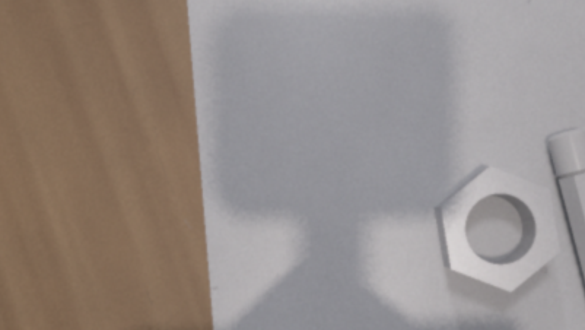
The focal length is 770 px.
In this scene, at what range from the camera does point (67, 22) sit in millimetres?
201

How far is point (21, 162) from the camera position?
0.20m

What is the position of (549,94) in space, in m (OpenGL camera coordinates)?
(0.065, 0.018, -0.191)

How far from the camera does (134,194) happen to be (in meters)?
0.20

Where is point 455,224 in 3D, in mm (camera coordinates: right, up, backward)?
(38, -14, -176)

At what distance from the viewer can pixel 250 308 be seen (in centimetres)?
19.1

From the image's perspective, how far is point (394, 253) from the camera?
7.49 inches

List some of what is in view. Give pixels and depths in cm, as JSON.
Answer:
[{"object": "nut", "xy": [531, 219], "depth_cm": 17.8}]

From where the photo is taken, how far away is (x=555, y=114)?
191mm

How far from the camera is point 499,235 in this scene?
7.44 inches

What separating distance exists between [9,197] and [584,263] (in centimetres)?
14.3

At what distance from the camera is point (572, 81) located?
0.627 ft
